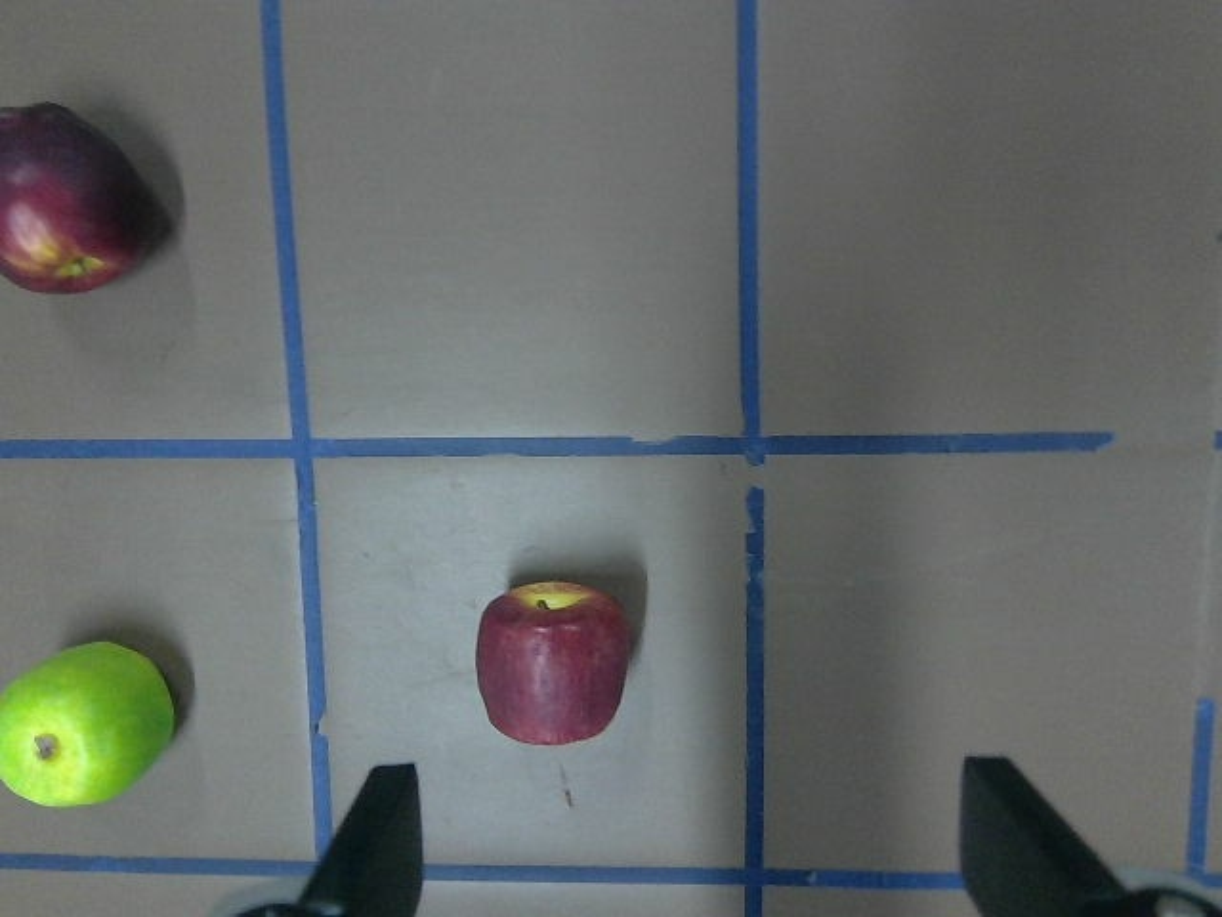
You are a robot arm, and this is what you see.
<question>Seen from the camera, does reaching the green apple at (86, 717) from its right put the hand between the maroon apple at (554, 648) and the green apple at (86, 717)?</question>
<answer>yes</answer>
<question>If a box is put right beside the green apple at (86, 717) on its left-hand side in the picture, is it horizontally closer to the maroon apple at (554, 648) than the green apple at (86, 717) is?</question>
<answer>no</answer>
